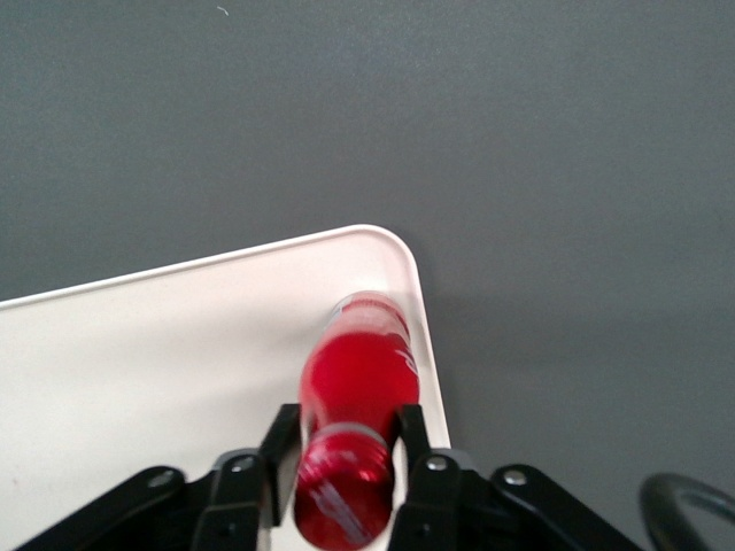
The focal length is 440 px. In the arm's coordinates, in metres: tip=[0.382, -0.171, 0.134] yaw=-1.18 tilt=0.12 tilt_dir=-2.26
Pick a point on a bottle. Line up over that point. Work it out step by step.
Bottle: at (356, 390)
Where the gripper would land: (344, 428)
Offset right in the picture ≈ 0.004 m
Offset up in the picture ≈ 0.019 m
Picture right, in the arm's axes = (cos(yaw), sin(yaw)) = (cos(-1.18), sin(-1.18)) = (0.381, -0.925)
Picture up, in the arm's axes = (-sin(yaw), cos(yaw)) = (0.925, 0.381)
Move = offset right × picture right + offset up × picture up = 0.004 × (0.381, -0.925) + 0.019 × (0.925, 0.381) = (0.019, 0.004) m
Goal = tip + move = (0.382, -0.171) + (0.019, 0.004) = (0.401, -0.167) m
Distance to move = √(0.019² + 0.004²) = 0.019 m
Lined up before moving (within 0.02 m)? 0.019 < 0.02, so yes
